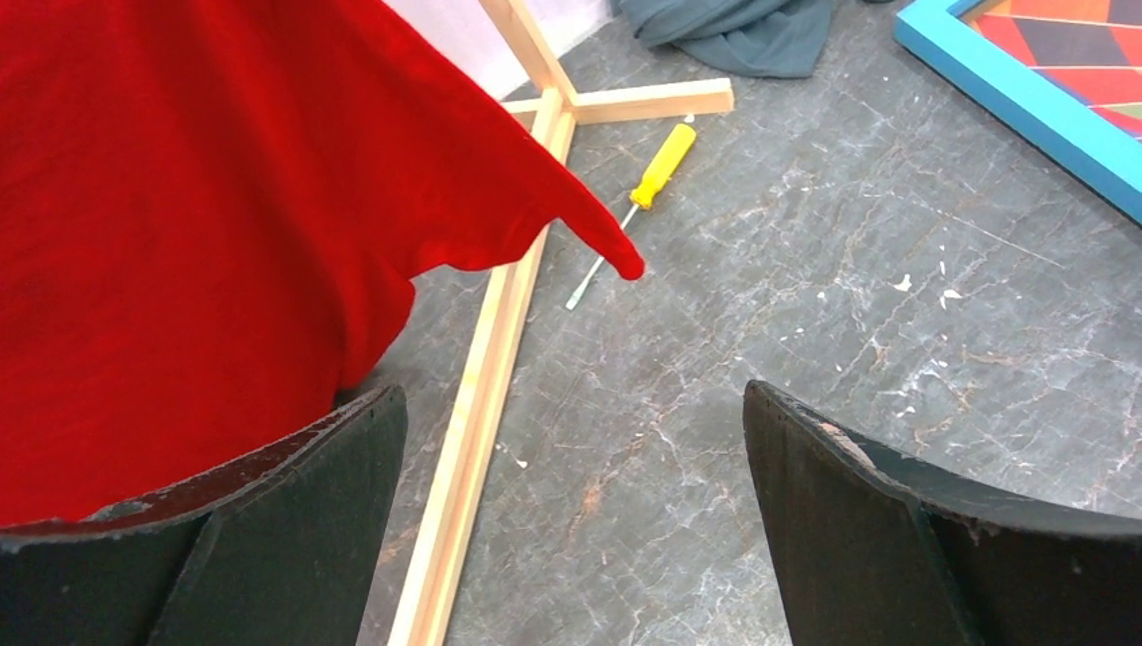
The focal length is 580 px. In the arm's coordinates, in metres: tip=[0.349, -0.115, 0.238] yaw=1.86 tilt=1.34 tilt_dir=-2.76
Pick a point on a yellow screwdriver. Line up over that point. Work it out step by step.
Yellow screwdriver: pixel (676, 147)
Where the gripper would land: (734, 508)
Gap right in the picture ≈ -0.006 m
Gap up in the picture ≈ 0.251 m
Picture right, in the arm's axes = (cos(yaw), sin(yaw)) = (cos(1.86), sin(1.86)) = (-0.285, 0.958)
Picture up, in the arm's axes = (-sin(yaw), cos(yaw)) = (-0.958, -0.285)
Move = gap right * picture right + gap up * picture up = -0.006 * (-0.285, 0.958) + 0.251 * (-0.958, -0.285) = (-0.239, -0.077) m
Target = tip + move = (0.349, -0.115) + (-0.239, -0.077) = (0.110, -0.192) m
Distance to move = sqrt((-0.239)^2 + (-0.077)^2) = 0.251 m
Lined up before the move (within 0.02 m)? 0.251 >= 0.02, so no
